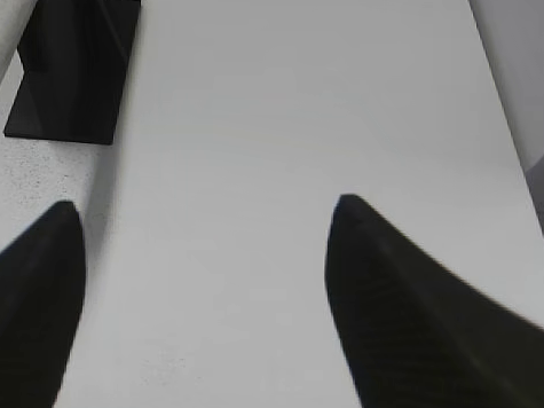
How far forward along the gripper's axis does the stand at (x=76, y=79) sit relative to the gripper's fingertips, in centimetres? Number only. 28.9
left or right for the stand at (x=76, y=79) left
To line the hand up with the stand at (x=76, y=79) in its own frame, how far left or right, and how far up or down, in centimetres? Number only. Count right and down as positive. [-9.2, 6.5]
